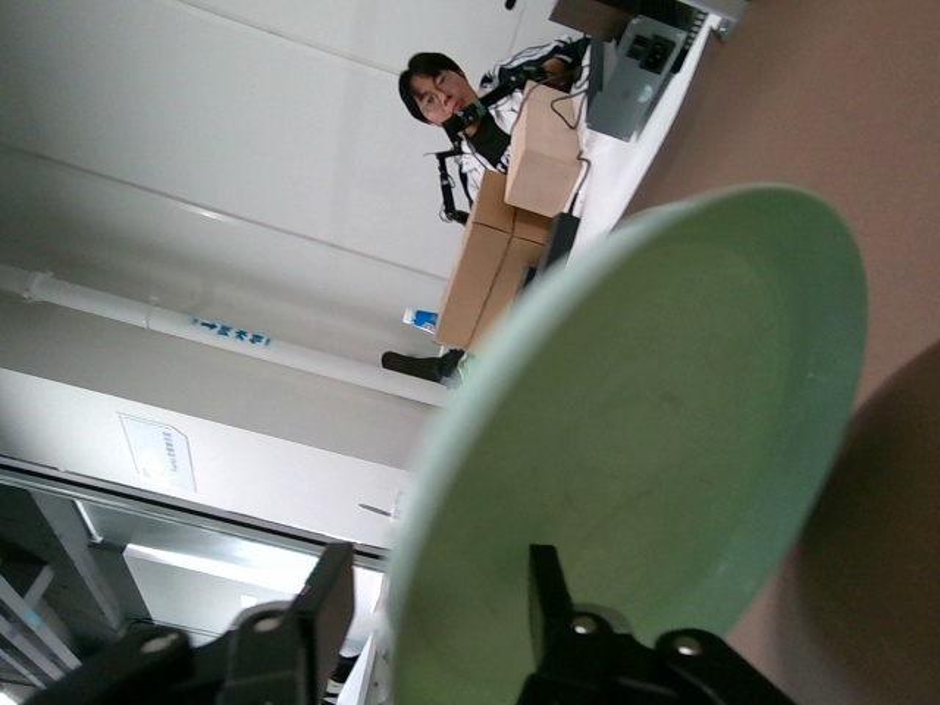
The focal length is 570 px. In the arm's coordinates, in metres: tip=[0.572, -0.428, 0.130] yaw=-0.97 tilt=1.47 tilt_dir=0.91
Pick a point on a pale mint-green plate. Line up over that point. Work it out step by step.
Pale mint-green plate: pixel (648, 419)
Where the gripper would land: (854, 667)
Error right in the image ≈ 0.054 m (as if seen from straight overhead; perspective puts the point's pixel left of the landing spot)
Error up in the image ≈ 0.025 m
Image right, in the arm's axes = (cos(yaw), sin(yaw)) = (cos(-0.97), sin(-0.97)) = (0.565, -0.825)
Image up, in the arm's axes = (-sin(yaw), cos(yaw)) = (0.825, 0.565)
Move = error right * image right + error up * image up = 0.054 * (0.565, -0.825) + 0.025 * (0.825, 0.565) = (0.051, -0.030) m
New position = tip + move = (0.572, -0.428) + (0.051, -0.030) = (0.623, -0.458) m
Length of the move = sqrt(0.051^2 + (-0.030)^2) = 0.059 m
Already lined up (within 0.02 m)? 0.059 >= 0.02, so no
